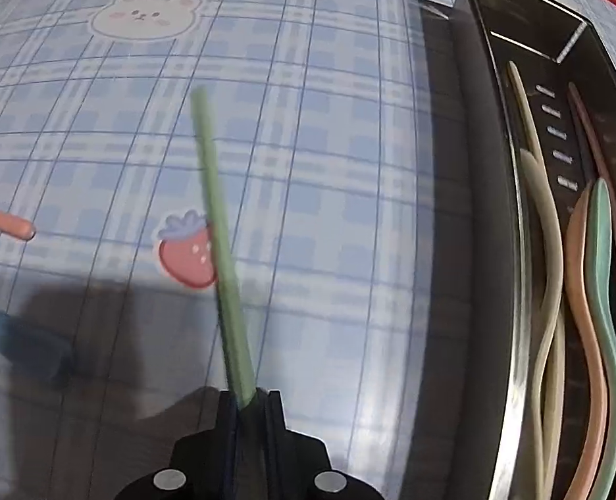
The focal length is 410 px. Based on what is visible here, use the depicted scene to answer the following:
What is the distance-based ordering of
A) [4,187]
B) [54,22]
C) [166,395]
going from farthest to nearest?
1. [54,22]
2. [4,187]
3. [166,395]

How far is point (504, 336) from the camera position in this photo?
4.27 inches

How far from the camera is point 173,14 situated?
18.8 centimetres

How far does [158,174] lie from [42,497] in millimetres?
134

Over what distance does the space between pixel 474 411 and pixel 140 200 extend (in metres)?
0.143

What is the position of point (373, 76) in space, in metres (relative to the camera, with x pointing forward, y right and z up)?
(0.180, 0.033, 0.083)

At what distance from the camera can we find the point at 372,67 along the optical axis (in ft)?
0.600

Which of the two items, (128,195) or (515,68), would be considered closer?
(128,195)

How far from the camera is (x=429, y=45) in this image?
0.195 m

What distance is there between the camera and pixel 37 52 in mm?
174

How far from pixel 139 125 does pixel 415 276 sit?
5.07 inches

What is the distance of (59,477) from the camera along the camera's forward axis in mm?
106

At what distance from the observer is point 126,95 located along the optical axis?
16.5cm

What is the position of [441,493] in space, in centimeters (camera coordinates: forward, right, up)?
(12.0, 5.1, -8.4)

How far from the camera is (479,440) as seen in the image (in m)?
0.108

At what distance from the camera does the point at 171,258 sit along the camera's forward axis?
0.458ft

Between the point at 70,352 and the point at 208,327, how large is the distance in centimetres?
5.1

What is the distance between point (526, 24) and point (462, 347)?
0.201 m

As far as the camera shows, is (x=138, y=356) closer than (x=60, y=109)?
Yes

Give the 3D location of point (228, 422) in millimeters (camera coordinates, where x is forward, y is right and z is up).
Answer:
(98, -20, -45)

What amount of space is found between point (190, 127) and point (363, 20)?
4.60 inches

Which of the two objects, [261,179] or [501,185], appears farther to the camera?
[261,179]

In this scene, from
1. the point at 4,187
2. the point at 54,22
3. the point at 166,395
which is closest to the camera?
the point at 166,395
